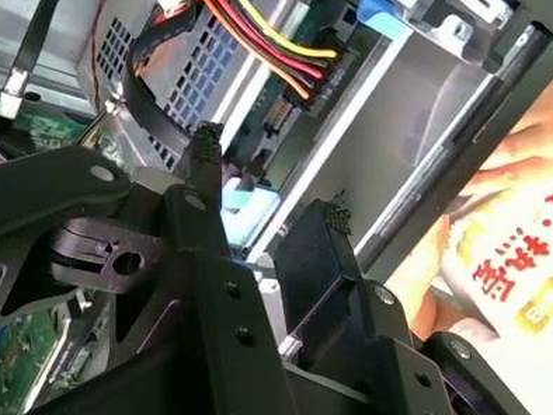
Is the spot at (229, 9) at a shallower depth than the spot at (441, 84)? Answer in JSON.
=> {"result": true}
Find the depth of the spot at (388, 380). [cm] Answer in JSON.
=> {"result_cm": 9.3}
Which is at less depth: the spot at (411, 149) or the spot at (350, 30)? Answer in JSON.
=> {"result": "spot at (350, 30)"}
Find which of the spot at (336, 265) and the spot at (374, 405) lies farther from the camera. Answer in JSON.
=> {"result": "spot at (336, 265)"}
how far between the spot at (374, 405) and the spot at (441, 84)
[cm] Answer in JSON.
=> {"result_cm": 18.4}
